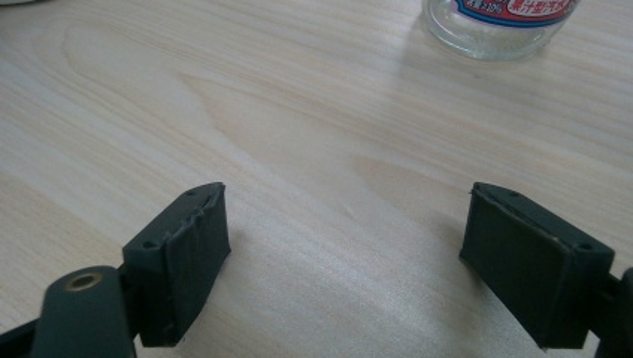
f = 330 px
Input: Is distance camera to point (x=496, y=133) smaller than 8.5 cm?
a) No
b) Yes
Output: a
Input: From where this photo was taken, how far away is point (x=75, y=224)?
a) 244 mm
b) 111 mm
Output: b
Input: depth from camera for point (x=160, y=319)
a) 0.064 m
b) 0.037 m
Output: a
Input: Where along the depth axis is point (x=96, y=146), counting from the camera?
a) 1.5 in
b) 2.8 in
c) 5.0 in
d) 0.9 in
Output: c
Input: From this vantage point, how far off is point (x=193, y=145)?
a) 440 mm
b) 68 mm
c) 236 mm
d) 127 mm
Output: d
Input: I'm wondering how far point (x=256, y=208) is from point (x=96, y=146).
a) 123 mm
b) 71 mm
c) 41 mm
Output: b
